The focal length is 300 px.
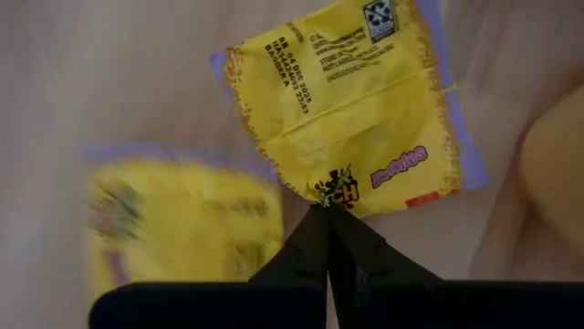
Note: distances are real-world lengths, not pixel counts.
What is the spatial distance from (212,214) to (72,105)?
79 mm

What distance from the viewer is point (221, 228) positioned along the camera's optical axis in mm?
116

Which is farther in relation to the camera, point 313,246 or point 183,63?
point 183,63

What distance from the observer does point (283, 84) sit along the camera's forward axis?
0.335 ft

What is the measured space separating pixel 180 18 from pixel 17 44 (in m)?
0.07

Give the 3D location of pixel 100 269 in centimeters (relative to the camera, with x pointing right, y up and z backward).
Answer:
(-7.8, -4.1, -11.8)

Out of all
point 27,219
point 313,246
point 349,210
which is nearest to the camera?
point 313,246

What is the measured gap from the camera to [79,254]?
12.8 cm

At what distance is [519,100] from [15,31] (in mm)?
215

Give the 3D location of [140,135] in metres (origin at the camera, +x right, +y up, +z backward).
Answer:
(-0.066, 0.013, -0.126)

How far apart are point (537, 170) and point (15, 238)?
22.3cm

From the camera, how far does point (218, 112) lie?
0.12 m

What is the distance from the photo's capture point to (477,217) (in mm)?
120

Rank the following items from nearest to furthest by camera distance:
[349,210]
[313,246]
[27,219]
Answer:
[313,246], [349,210], [27,219]

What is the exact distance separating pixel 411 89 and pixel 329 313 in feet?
0.31

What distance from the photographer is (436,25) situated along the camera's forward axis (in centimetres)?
12.0

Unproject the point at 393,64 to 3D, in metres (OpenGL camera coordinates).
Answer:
(0.035, 0.036, -0.102)

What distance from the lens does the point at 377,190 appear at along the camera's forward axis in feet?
0.36

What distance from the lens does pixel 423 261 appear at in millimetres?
121

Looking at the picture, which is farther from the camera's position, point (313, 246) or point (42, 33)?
point (42, 33)

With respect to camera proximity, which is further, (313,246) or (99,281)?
(99,281)

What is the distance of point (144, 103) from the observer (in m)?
0.12

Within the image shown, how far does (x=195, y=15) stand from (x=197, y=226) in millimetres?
88
